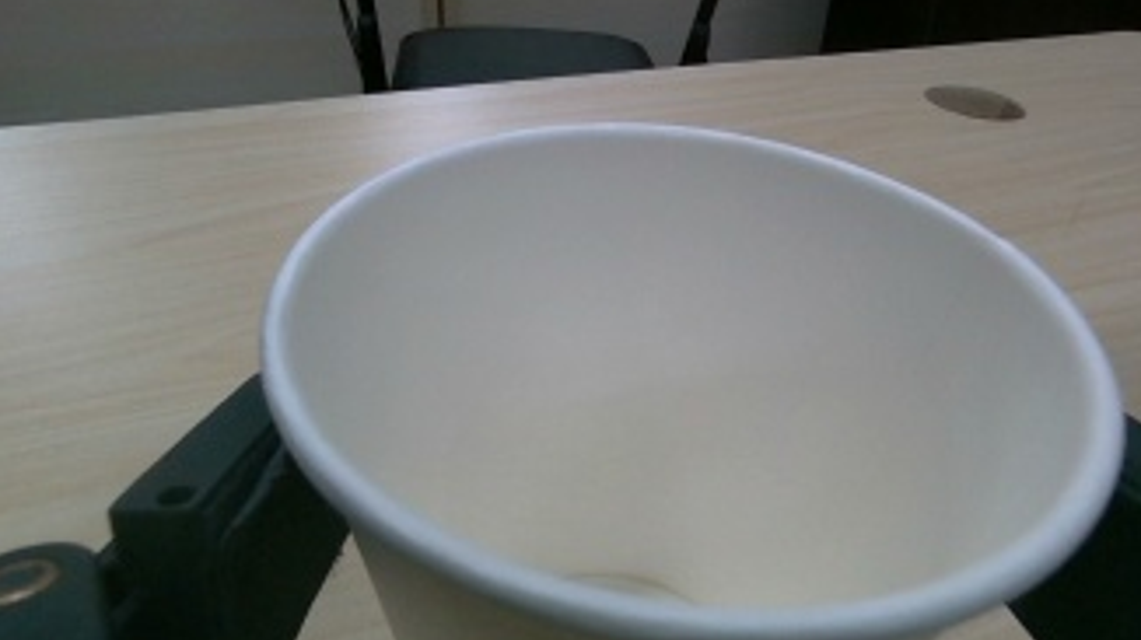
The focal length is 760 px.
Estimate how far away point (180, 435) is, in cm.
17.7
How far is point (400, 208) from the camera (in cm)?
8.2
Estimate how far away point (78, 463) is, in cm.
16.8
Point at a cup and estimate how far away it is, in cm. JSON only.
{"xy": [698, 414], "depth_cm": 10.6}
